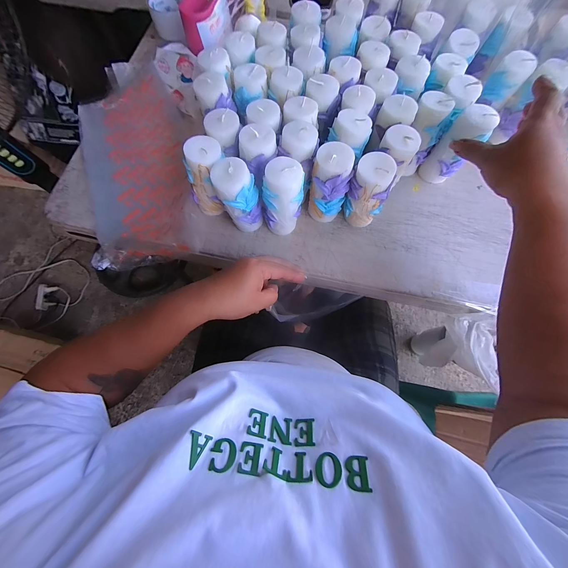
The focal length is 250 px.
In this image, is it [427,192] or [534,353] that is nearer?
[534,353]

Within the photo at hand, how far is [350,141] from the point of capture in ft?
1.09

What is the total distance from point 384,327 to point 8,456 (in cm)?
53.2

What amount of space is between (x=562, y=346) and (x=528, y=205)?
0.434 ft

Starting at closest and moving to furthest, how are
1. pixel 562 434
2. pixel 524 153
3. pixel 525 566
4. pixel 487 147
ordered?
pixel 525 566, pixel 562 434, pixel 524 153, pixel 487 147

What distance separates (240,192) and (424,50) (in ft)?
1.34

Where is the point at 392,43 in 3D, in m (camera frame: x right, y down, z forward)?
(0.167, -0.368, 0.388)

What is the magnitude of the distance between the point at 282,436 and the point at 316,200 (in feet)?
0.96

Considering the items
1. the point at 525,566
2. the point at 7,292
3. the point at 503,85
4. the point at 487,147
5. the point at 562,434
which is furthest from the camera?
the point at 7,292

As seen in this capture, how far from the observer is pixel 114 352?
0.27 meters

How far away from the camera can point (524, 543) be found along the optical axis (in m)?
0.13

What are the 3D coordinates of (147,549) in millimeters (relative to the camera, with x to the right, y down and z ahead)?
(-72, 141, 134)

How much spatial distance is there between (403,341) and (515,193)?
0.95 meters

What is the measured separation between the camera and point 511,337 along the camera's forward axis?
0.882ft

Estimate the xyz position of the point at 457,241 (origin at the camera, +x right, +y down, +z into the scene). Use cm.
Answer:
(27.2, -6.6, 39.8)

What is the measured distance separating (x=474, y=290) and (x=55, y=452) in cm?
50.6

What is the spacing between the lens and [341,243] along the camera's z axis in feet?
1.31

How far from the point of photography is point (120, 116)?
1.518 feet

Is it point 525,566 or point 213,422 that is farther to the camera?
point 213,422

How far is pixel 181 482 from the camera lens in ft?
0.56

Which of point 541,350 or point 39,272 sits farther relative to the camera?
point 39,272

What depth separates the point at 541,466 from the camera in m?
0.18

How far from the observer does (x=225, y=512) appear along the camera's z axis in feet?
0.49
